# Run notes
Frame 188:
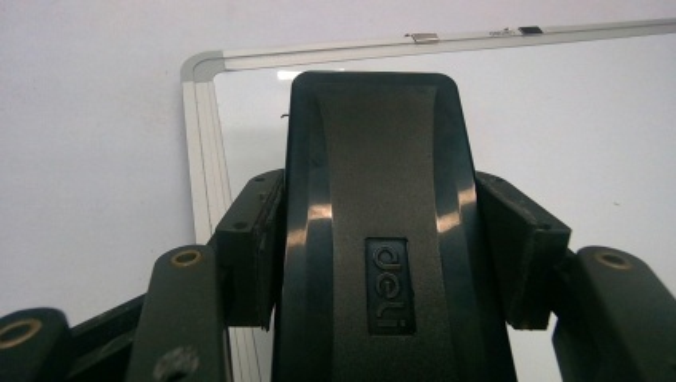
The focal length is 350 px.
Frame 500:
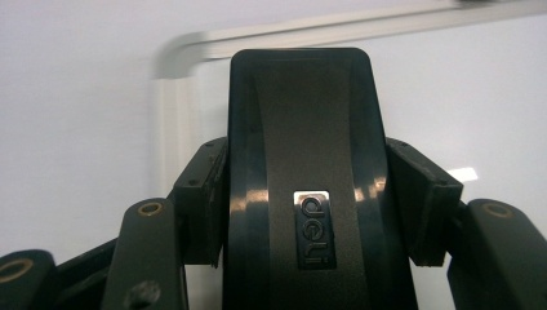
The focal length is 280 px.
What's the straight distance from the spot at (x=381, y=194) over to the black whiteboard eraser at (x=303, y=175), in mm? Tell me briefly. Looks like 23mm.
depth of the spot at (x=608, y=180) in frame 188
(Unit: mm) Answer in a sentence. That's 198mm.
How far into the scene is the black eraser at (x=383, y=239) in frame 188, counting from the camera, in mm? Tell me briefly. Roughly 81mm.
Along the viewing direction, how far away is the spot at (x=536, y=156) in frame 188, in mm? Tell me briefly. Roughly 201mm from the viewpoint.
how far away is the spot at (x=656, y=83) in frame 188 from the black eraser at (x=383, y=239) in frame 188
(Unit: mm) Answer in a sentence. The distance is about 305mm.
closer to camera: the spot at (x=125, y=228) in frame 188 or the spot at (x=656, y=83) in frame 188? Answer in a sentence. That would be the spot at (x=125, y=228) in frame 188.
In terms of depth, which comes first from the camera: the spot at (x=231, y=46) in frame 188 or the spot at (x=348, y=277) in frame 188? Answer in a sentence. Pretty sure it's the spot at (x=348, y=277) in frame 188.
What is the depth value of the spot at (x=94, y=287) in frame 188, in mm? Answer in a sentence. The camera is 142mm from the spot at (x=94, y=287) in frame 188.
